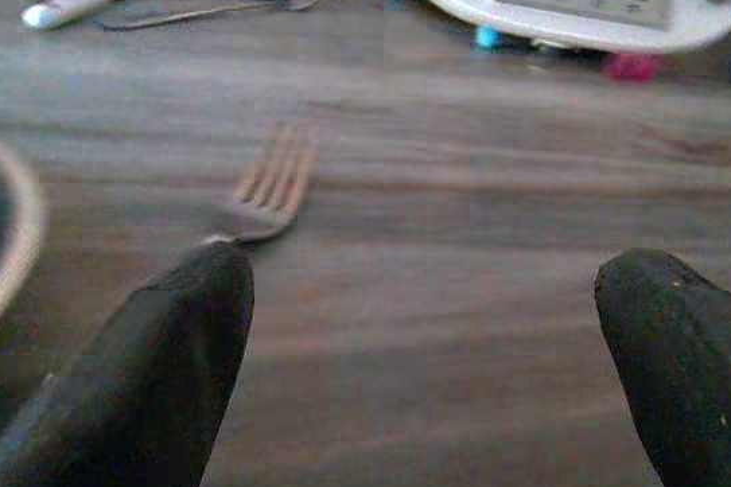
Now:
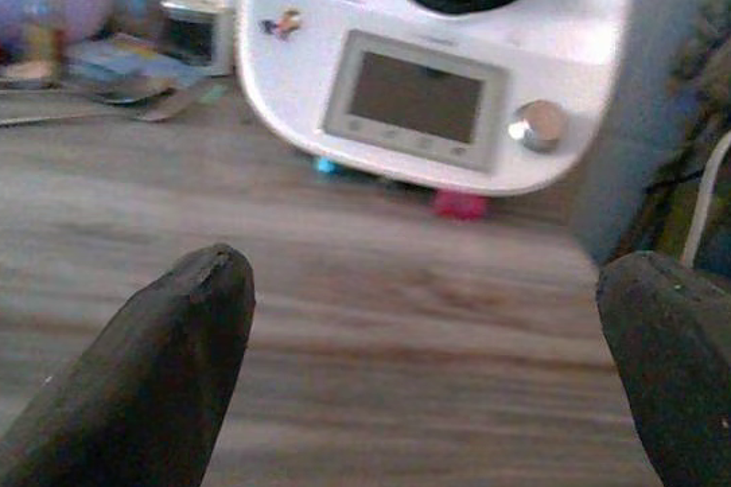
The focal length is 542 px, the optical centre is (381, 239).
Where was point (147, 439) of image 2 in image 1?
on the gripper
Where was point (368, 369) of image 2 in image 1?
[666, 208]
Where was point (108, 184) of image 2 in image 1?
[312, 67]
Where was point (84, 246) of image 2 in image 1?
[342, 120]
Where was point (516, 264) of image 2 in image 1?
[714, 116]
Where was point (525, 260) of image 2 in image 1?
[718, 113]
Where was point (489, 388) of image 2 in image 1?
out of view
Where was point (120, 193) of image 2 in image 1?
[328, 74]
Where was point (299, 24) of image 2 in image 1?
out of view
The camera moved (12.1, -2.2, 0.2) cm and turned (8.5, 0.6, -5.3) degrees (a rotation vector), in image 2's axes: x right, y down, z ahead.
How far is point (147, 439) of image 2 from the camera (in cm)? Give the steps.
In image 1: it moves with the camera, so can't triangulate
Depth by eye ≈ 6.4 cm
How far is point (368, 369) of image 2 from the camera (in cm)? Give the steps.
In image 1: (666, 208)
Lens distortion: small
Corrected for the turn = (666, 208) rotated by (-8.5, -0.6, 5.3) degrees = (658, 315)
Parallax in x = 658 - 368 = 290 px
Pixels from centre = 658 - 381 = 277 px
Depth = (focal length × move right - pixels from centre × move ahead) / parallax = (542 × 12.1 - 277 × 0.2) / 290 = (6558.2 - 55.4) / 290 = 6502.8 / 290 = 22.4 cm
